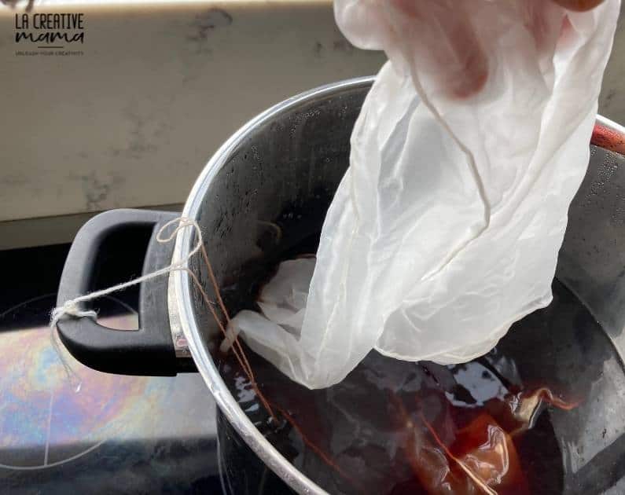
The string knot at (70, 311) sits 0.479 metres from the camera.
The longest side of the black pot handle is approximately 0.088 metres.
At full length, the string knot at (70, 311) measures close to 0.025 metres.
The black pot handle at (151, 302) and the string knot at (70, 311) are 0.043 metres apart.
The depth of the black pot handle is 0.494 metres.
